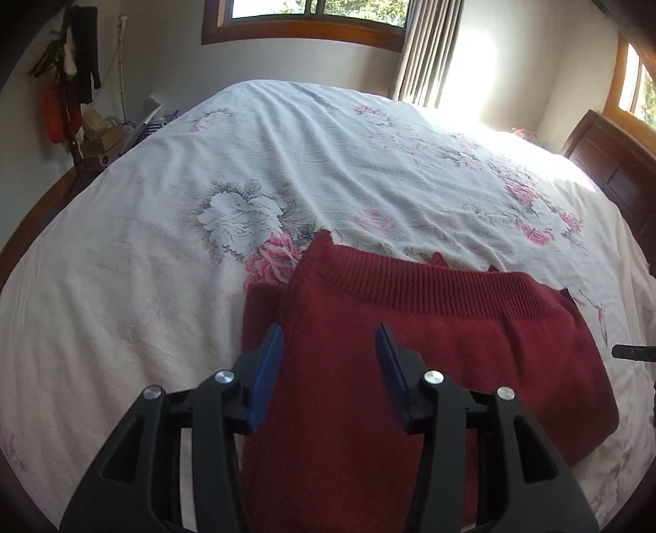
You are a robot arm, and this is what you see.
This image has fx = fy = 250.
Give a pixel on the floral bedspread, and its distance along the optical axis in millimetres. (286, 163), 463 millimeters
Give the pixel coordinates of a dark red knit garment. (431, 349)
